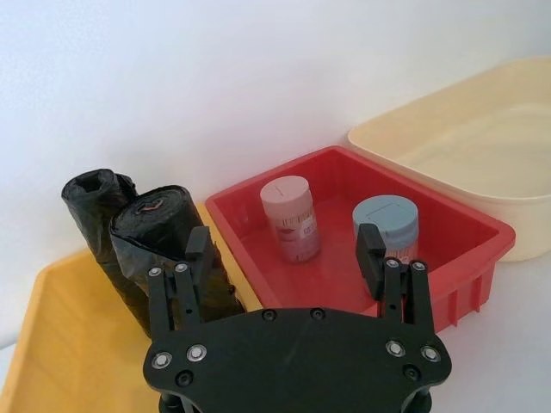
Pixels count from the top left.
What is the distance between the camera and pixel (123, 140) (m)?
approximately 0.336 m
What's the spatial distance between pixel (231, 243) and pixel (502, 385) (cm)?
approximately 23.0 cm
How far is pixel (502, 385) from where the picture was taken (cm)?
approximately 23.1 cm
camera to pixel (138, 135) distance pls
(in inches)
approximately 13.4 in
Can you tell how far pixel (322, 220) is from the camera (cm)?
approximately 42.9 cm
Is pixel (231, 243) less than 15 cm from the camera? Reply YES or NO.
NO
